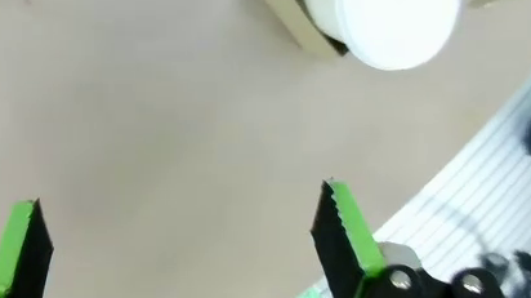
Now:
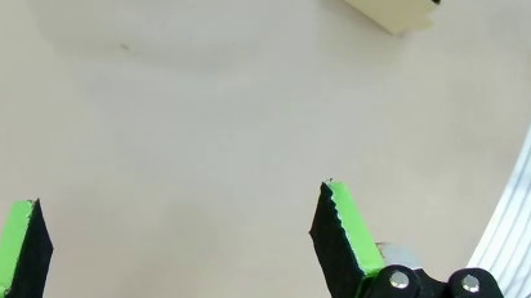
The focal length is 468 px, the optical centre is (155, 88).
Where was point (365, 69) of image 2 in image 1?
[265, 78]
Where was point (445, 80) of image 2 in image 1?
[351, 111]
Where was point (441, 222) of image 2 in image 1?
[298, 239]
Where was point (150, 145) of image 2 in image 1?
[35, 100]
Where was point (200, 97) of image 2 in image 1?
[89, 67]
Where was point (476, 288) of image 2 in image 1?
on the gripper
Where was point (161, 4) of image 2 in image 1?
out of view
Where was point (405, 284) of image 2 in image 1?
on the gripper
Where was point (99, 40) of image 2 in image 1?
out of view
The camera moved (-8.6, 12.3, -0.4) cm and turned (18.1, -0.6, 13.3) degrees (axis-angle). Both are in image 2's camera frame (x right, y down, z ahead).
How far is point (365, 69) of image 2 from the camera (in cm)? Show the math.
In image 1: (265, 78)
Lens distortion: too large to triangulate
Estimated depth ≈ 43.4 cm
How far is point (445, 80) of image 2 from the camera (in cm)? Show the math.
In image 1: (351, 111)
Lens distortion: too large to triangulate
Estimated depth ≈ 43.3 cm
